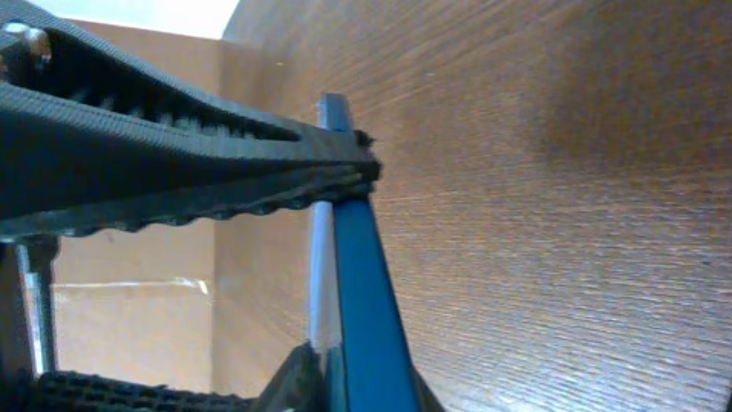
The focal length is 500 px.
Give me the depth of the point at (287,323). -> Roughly 43.3 centimetres
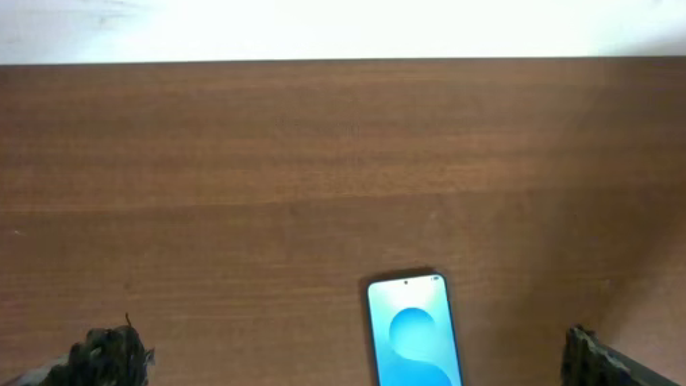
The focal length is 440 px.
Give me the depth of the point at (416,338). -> Roughly 39.1 centimetres
